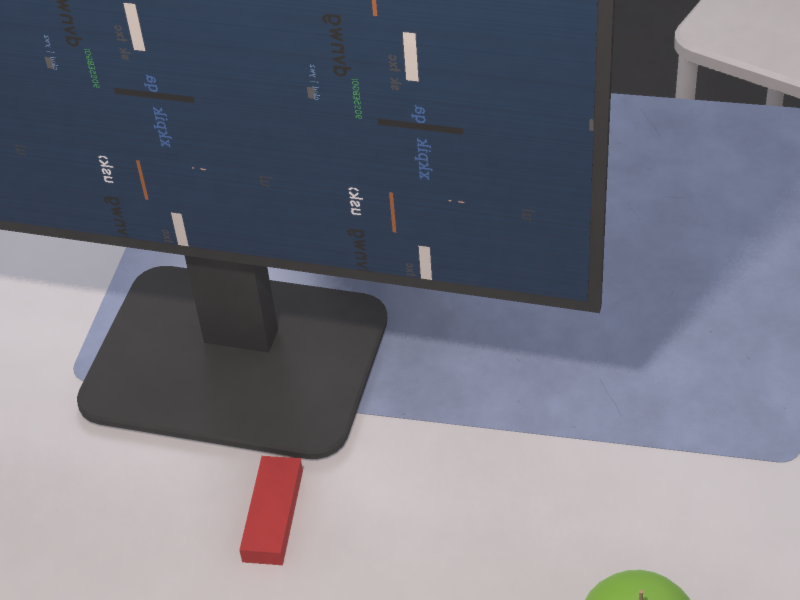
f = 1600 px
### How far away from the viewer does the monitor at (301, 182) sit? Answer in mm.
1110 millimetres

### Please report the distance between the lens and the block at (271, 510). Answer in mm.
1160 millimetres

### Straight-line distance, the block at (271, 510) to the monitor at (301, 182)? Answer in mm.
241 millimetres

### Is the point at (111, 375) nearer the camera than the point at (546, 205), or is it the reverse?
the point at (546, 205)

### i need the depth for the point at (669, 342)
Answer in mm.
1267 millimetres

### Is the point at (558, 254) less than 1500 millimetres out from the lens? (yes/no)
yes

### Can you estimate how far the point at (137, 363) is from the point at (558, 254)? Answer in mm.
372 millimetres

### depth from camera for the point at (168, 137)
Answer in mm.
1110 millimetres

